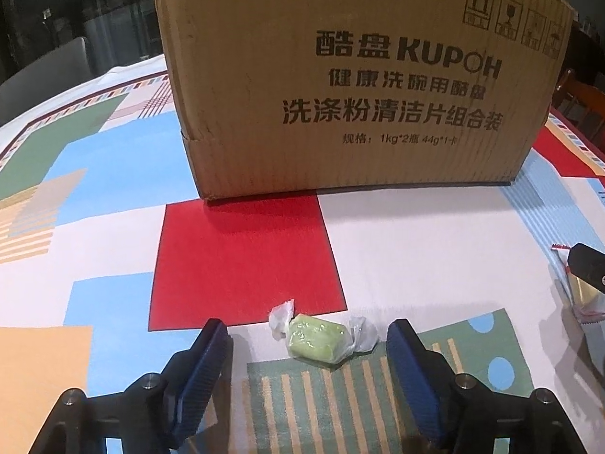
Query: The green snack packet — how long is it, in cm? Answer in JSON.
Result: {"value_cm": 2.7}
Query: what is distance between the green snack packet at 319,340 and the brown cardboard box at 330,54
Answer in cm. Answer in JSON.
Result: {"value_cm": 12.3}
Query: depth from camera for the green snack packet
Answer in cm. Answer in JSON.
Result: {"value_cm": 11.6}
